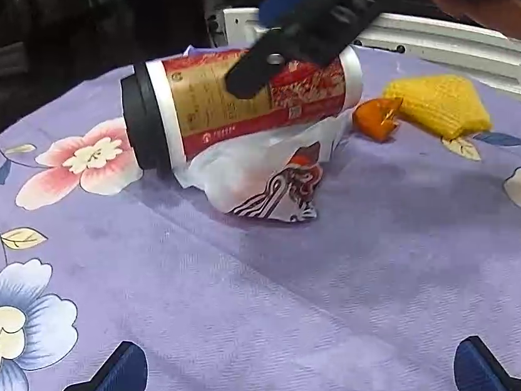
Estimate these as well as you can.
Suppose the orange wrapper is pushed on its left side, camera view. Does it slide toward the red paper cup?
no
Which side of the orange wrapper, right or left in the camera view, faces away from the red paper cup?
right
